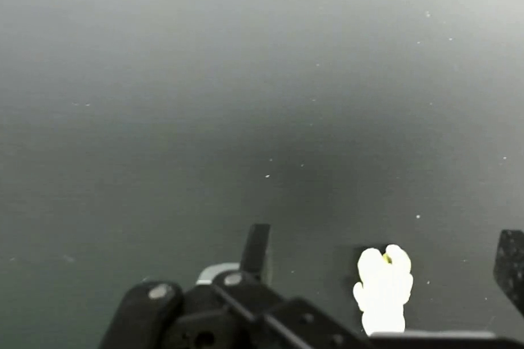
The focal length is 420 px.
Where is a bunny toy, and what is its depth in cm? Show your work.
Location: (384, 292)
Opposite edges: (352, 292), (412, 286)
Size in pixels = √((412 − 352)² + (292 − 286)²) = 60 px
True size ≈ 5.0 cm
Distance from the camera = focal length × true size / size in pixels = 420 × 5.0 / 60 = 35.0 cm
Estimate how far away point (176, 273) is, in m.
0.361
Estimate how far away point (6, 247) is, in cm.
36.6
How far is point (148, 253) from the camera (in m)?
0.357
